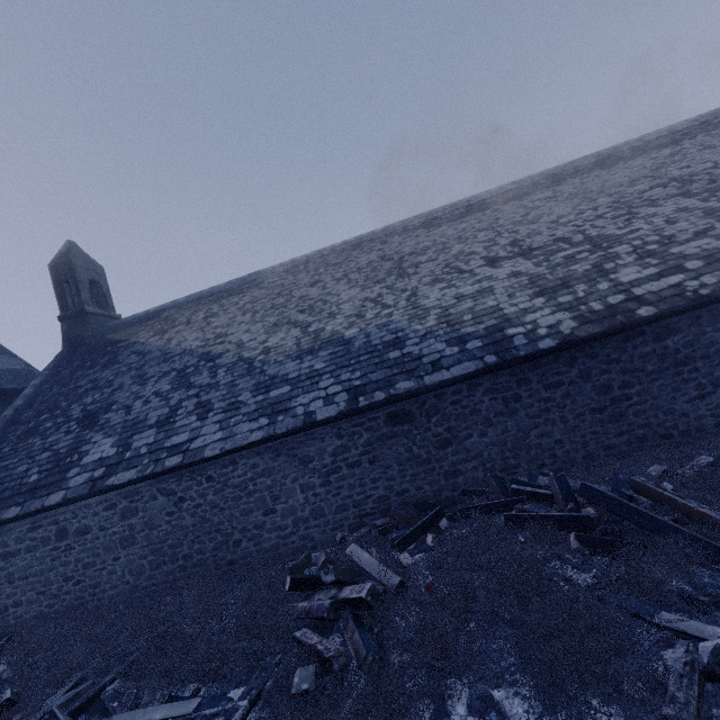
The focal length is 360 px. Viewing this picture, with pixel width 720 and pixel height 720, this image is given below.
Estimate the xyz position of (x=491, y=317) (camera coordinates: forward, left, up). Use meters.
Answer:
(8.53, -3.11, 1.00)

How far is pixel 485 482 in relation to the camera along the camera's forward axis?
754 centimetres

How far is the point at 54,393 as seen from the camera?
1227cm

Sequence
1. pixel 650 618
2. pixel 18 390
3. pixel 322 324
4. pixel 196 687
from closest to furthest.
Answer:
pixel 650 618 → pixel 196 687 → pixel 322 324 → pixel 18 390

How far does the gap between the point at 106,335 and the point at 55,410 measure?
4.14 metres

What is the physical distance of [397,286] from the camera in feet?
35.6

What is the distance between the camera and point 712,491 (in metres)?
5.20

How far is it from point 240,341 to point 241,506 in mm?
5058

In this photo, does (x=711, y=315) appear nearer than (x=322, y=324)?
Yes

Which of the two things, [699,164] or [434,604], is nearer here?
[434,604]

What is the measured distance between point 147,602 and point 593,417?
9879 mm

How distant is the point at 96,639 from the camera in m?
6.68

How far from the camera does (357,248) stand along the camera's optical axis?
1415 centimetres

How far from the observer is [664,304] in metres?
7.26

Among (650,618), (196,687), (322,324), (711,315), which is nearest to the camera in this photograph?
(650,618)

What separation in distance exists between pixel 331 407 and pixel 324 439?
71 cm

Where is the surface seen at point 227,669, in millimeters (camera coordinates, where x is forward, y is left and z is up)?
(4914, 1804, -4231)

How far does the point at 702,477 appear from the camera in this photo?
5320 mm

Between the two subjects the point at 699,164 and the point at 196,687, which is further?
the point at 699,164

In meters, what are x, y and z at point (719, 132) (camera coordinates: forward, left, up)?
(12.47, -12.45, 7.89)

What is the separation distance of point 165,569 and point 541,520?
7.99 metres

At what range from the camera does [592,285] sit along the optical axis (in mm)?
8320

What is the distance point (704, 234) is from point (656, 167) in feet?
17.1
